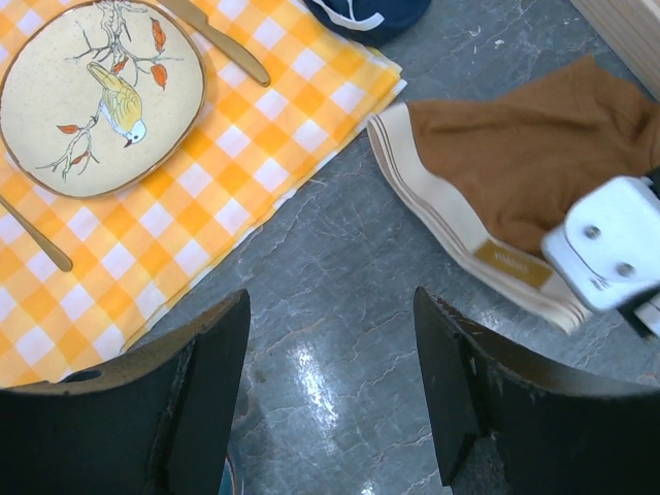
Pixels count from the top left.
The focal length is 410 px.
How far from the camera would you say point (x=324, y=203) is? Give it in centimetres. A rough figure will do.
36 cm

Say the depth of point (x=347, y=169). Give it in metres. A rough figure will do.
0.36 m

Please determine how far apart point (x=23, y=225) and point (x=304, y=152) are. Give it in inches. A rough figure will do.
11 in

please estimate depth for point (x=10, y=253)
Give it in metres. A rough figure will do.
0.37 m

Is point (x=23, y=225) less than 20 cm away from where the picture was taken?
no

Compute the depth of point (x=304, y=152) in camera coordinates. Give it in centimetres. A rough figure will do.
36 cm

